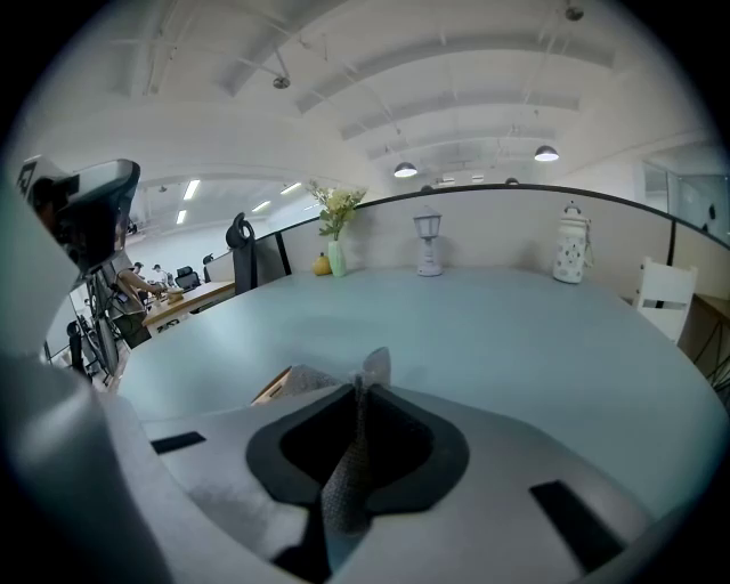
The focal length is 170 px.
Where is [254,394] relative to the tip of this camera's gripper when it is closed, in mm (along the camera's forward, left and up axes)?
(56, 120, -58)

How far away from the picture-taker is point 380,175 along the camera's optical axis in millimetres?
4889

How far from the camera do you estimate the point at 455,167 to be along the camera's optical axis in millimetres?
4244

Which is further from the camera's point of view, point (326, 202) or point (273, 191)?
point (273, 191)

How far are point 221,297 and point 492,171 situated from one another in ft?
21.768

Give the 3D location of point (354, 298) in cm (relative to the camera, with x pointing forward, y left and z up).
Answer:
(39.6, 2.6, -0.3)

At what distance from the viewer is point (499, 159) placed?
3.441m

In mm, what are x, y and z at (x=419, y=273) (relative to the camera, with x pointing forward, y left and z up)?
(474, -153, 68)

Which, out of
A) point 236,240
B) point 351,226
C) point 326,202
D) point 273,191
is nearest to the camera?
point 326,202

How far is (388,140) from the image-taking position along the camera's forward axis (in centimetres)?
352.8

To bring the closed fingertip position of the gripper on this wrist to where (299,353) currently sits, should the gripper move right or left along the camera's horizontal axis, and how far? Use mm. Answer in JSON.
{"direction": "left", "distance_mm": 87}

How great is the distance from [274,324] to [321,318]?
104 millimetres

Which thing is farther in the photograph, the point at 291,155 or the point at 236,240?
the point at 291,155

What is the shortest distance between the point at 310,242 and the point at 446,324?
0.732 metres

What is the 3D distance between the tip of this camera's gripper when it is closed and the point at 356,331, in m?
0.157

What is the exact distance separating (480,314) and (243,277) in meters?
1.062

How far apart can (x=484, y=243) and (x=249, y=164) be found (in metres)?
3.160

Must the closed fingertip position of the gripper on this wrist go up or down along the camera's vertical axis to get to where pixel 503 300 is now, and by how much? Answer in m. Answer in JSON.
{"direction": "up", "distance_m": 0.047}

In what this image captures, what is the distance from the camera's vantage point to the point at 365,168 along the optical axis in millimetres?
4244

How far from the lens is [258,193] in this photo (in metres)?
4.211

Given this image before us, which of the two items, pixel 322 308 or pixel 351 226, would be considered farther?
pixel 351 226

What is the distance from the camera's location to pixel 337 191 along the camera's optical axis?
0.505m

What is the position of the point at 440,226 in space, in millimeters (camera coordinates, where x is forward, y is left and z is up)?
(500, -240, 226)

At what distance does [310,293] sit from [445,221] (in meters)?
0.467

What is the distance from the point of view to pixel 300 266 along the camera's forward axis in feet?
2.882

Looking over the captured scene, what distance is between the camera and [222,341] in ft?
0.934

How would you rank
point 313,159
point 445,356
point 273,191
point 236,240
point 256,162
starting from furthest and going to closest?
point 273,191 > point 313,159 > point 256,162 > point 236,240 > point 445,356
